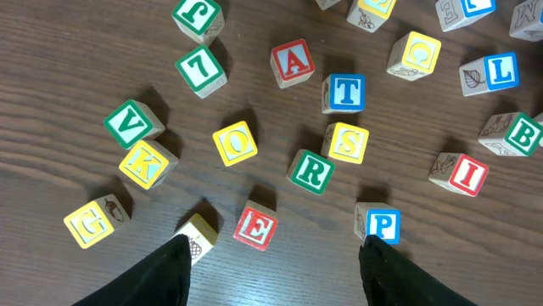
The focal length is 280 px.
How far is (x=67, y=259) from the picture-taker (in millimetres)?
249

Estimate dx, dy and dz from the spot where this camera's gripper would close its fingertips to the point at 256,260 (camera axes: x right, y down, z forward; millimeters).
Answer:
(-15, 68, 165)

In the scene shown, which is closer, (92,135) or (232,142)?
(232,142)

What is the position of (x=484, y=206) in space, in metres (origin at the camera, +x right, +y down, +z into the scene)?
(0.211, 0.054, 0.274)

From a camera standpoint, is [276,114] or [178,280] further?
[276,114]

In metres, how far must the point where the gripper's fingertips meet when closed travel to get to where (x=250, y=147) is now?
0.138

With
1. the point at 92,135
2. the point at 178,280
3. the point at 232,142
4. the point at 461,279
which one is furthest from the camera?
the point at 461,279

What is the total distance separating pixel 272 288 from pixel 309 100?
0.181 m

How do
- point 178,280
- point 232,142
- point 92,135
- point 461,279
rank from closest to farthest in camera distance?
1. point 178,280
2. point 232,142
3. point 92,135
4. point 461,279

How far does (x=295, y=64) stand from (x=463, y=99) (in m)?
0.175

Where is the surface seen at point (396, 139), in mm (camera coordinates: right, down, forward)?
(119, -13, 266)

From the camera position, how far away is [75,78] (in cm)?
24.5

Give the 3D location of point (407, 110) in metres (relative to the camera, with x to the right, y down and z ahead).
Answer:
(0.130, -0.041, 0.266)

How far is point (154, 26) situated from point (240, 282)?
0.249 m

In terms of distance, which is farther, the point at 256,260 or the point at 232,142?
the point at 256,260

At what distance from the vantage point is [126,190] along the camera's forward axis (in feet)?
0.822

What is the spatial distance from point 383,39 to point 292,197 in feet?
0.572

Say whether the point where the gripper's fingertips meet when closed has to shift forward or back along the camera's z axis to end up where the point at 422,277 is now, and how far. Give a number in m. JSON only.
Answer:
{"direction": "back", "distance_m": 0.030}

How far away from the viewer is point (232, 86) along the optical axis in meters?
0.254

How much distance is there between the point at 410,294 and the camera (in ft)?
0.205

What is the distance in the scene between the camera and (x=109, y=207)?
23.1 centimetres

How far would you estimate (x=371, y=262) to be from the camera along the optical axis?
0.284 ft

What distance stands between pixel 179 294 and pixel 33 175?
0.810 ft

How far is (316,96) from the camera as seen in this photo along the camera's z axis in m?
0.260

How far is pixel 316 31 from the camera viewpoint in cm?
25.8

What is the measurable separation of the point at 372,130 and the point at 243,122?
125 millimetres

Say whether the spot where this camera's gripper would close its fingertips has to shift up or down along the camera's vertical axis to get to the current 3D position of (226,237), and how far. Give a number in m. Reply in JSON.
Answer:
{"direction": "down", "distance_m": 0.045}
